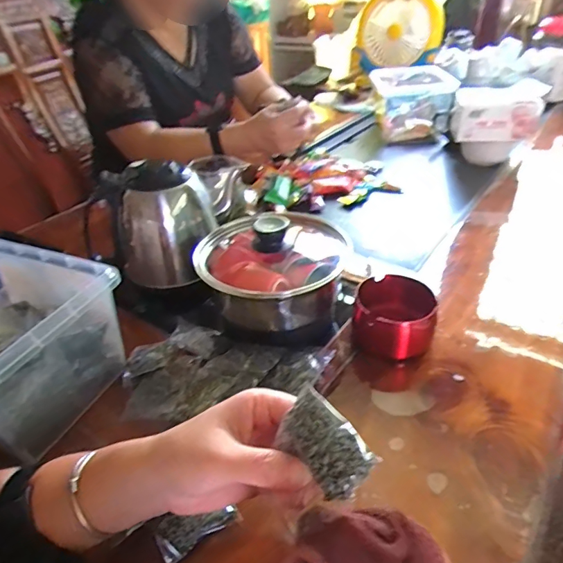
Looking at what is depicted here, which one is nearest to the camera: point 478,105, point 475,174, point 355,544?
point 355,544

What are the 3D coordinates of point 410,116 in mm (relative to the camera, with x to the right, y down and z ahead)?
(293, -375, 1007)

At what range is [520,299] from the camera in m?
1.12

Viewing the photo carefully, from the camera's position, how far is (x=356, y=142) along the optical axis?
3.395 ft

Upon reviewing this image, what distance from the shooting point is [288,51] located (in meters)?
2.13

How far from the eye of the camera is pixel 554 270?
1.09 metres

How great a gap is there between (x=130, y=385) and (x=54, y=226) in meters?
0.43

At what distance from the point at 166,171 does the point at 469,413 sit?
1.347ft

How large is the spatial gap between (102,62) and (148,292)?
0.54 m

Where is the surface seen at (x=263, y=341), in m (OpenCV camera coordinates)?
(-0.019, 0.061, 0.453)

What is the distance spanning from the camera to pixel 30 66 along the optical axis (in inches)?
43.81

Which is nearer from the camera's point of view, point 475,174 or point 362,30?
point 475,174

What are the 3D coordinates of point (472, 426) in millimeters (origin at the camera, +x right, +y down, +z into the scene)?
(166, 126, 385)

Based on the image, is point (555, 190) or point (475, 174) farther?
point (555, 190)

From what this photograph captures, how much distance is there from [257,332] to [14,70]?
1079mm

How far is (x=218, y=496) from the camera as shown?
11.07 inches

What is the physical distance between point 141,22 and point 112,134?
29.7cm

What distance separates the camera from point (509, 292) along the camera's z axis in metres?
1.16

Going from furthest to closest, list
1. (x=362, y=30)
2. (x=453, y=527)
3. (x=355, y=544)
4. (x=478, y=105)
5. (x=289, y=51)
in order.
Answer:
(x=289, y=51) > (x=362, y=30) > (x=478, y=105) > (x=453, y=527) > (x=355, y=544)

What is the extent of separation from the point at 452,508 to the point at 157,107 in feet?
3.12

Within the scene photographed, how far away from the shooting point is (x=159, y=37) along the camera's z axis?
2.930 feet

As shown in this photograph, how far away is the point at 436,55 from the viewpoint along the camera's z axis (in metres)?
1.18

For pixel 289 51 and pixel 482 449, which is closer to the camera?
pixel 482 449
